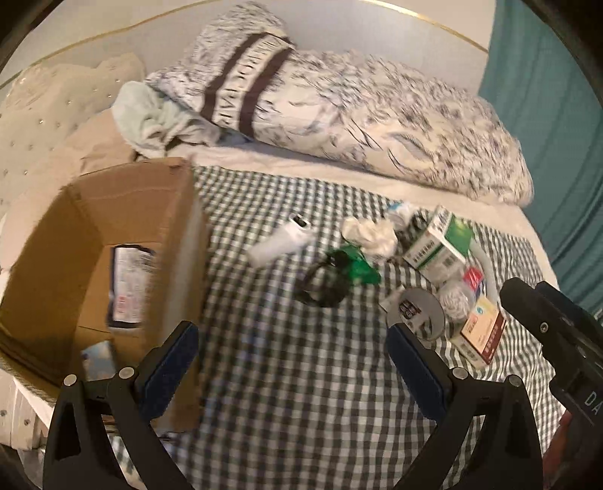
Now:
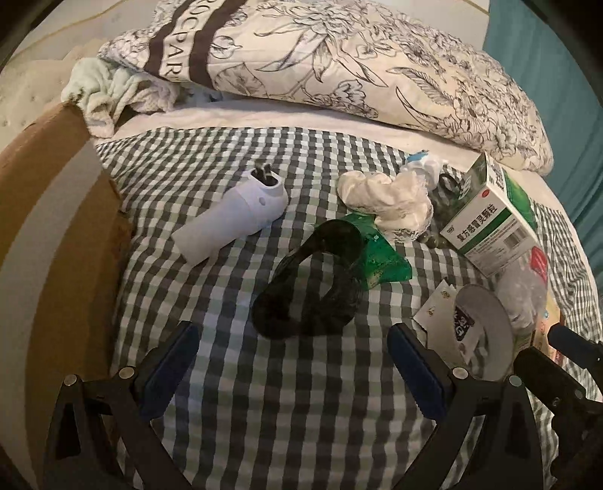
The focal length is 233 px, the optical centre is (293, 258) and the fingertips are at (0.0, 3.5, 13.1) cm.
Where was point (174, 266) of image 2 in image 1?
[244, 268]
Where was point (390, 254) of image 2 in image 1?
[367, 269]
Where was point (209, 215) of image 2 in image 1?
[268, 242]
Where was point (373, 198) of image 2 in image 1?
[360, 236]
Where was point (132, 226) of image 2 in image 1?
[207, 241]
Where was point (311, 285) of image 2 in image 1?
[323, 282]
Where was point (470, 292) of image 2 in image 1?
[417, 292]
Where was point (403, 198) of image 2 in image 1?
[378, 237]
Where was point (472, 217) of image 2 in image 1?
[420, 248]
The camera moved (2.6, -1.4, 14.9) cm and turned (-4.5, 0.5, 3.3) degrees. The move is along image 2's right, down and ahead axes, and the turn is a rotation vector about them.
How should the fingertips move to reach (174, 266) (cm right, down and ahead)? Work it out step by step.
Same point in image 1: (244, 268)
Lens distortion: too large to triangulate
Estimated depth ≈ 17.4 cm
Right of the camera ≈ -9.8 cm
Down from the camera ≈ 0.7 cm
Offset = (right, down, depth) - fingertips = (-9.8, 0.7, 17.4) - (0.0, 3.5, 13.1) = (-9.8, -2.8, 4.3) cm
Would the fingertips close on that exact spot? no
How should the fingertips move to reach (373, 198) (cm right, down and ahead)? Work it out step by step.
Same point in image 1: (360, 236)
Lens distortion: too large to triangulate
Estimated depth ≈ 18.6 cm
Right of the camera ≈ 6.8 cm
Down from the camera ≈ -5.1 cm
Offset = (right, down, depth) - fingertips = (6.8, -5.1, 18.6) - (0.0, 3.5, 13.1) = (6.8, -8.6, 5.5) cm
Would the fingertips close on that exact spot? no
